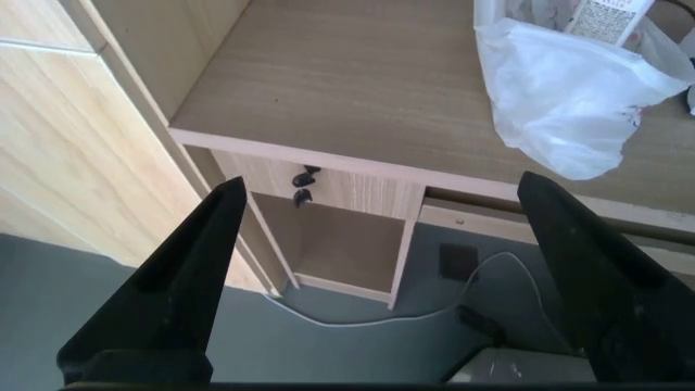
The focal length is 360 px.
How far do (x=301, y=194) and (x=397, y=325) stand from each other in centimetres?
66.9

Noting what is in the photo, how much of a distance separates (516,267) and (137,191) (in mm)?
1010

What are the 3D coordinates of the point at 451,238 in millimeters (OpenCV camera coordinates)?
(324, 116, 1129)

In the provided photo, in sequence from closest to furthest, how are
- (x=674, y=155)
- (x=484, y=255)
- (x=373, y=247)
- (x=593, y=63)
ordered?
1. (x=593, y=63)
2. (x=674, y=155)
3. (x=373, y=247)
4. (x=484, y=255)

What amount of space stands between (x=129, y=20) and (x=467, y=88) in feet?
1.281

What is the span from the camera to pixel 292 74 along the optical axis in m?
0.477

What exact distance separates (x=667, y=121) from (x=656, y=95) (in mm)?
131

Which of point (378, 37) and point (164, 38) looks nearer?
point (164, 38)

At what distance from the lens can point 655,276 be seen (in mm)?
81

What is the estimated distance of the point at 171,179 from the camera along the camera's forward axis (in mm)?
520

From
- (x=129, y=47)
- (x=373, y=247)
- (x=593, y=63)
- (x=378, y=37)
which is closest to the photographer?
(x=593, y=63)

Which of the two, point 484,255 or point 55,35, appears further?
point 484,255

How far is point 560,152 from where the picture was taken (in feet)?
1.141

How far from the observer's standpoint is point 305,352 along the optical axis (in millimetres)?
975

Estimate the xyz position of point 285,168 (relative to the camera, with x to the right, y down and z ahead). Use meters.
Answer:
(-0.085, -0.044, 0.474)

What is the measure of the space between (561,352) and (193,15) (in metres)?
1.128

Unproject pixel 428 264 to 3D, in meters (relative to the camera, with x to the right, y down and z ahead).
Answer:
(0.242, 0.191, 1.087)

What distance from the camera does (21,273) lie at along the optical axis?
111.4cm

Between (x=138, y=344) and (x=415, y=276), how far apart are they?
1045 mm

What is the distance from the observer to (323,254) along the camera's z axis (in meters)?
0.973

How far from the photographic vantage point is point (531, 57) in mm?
344

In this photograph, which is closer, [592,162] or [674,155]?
[592,162]

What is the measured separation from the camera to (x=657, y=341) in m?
0.071
